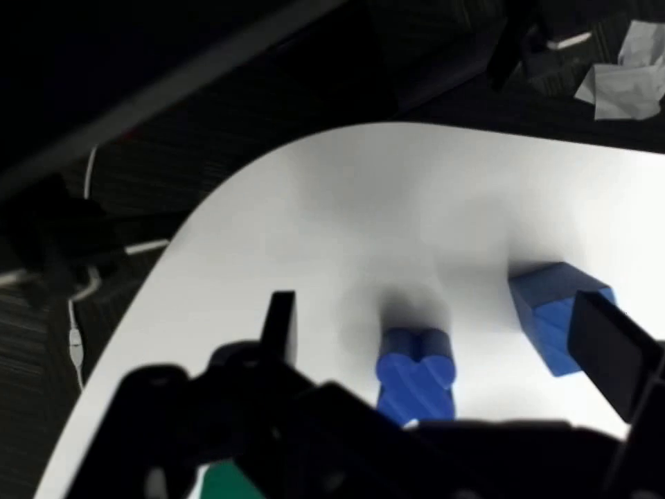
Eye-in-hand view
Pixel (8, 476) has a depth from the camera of 1.19 m.
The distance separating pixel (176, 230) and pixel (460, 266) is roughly 0.16 m.
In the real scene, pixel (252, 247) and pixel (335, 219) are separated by 0.05 m, point to point.
